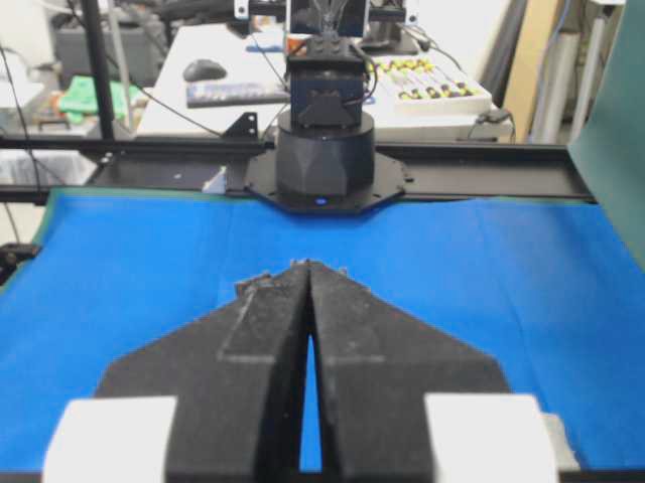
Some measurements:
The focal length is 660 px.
### Tell which is farther away: the surface at (586, 376) or the surface at (78, 86). Answer in a sentence.
The surface at (78, 86) lies farther out.

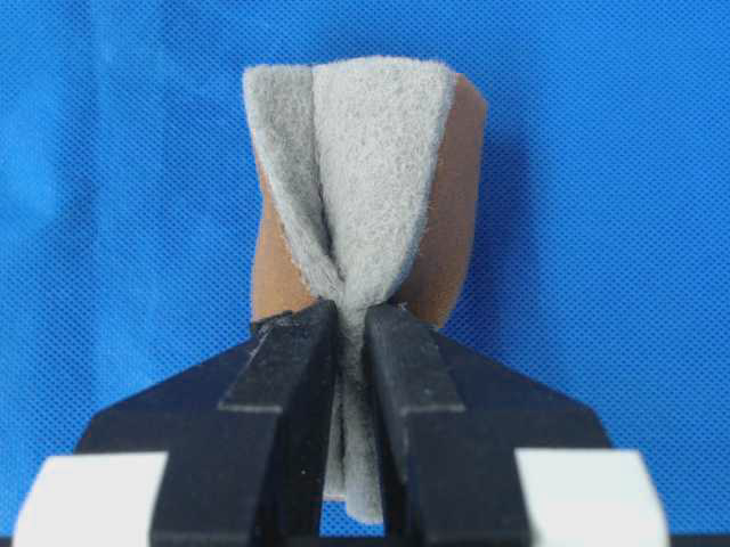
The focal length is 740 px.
### Tell which is farther away: the surface at (74, 293) or the surface at (307, 287). Answer in a sentence.
The surface at (74, 293) lies farther out.

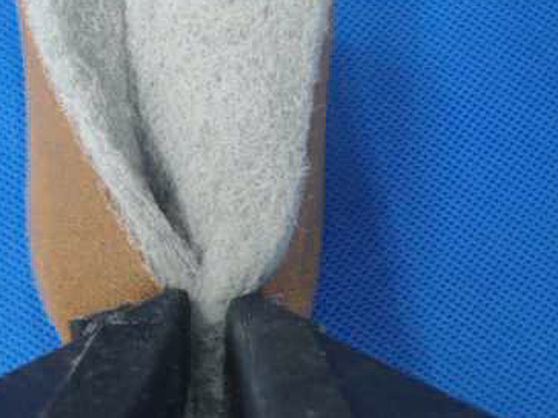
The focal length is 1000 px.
### Tell which is farther away: the surface at (143, 278) or the surface at (475, 188). Answer in a sentence.
The surface at (475, 188) lies farther out.

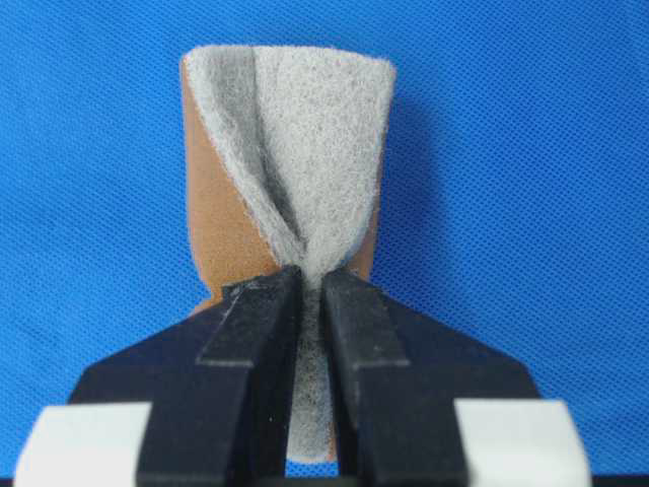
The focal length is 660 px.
### Tell which is farther away: the surface at (293, 66) or the surface at (436, 376). Answer in a sentence.
The surface at (293, 66) lies farther out.

